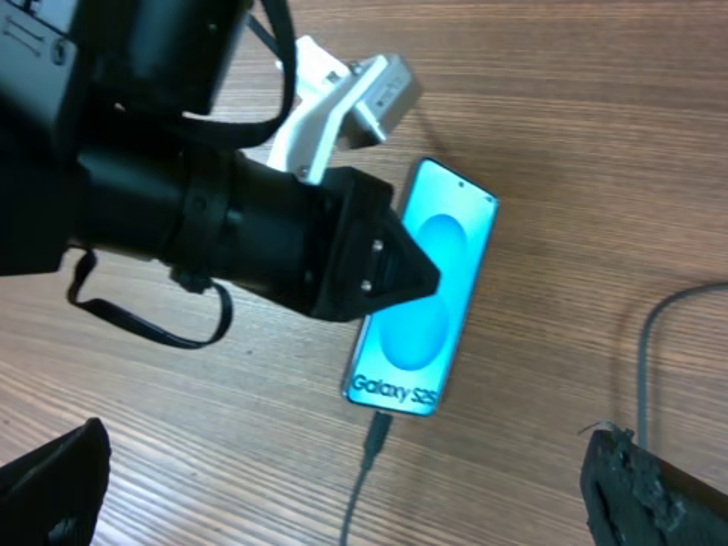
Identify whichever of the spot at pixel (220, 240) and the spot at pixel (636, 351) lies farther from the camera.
The spot at pixel (636, 351)
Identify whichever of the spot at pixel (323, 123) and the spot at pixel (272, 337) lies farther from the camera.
The spot at pixel (272, 337)
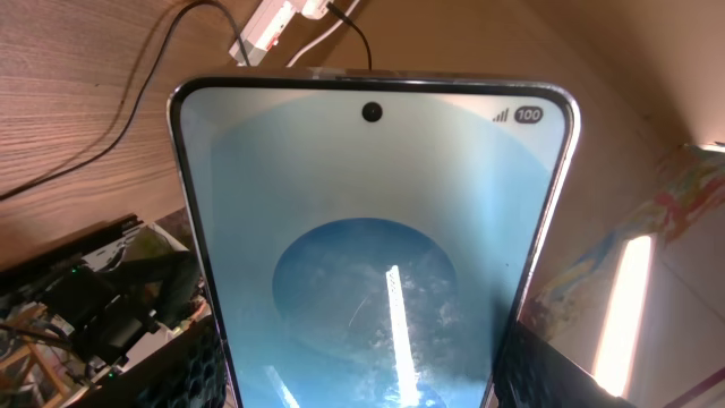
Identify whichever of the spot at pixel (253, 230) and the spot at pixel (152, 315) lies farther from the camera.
The spot at pixel (152, 315)
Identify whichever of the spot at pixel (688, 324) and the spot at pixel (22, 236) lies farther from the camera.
The spot at pixel (688, 324)
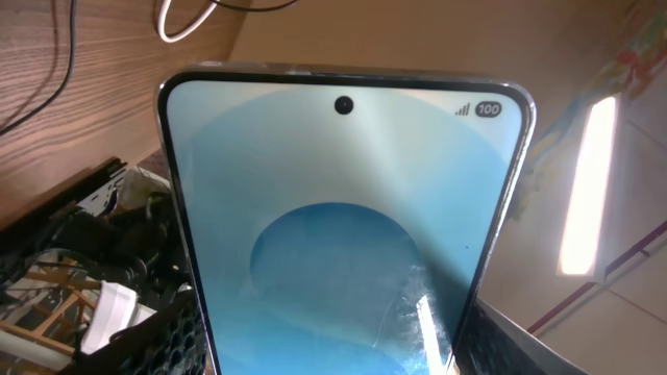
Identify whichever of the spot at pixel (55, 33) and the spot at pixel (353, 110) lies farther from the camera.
The spot at pixel (55, 33)
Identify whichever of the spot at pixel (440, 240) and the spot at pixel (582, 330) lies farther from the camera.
The spot at pixel (582, 330)
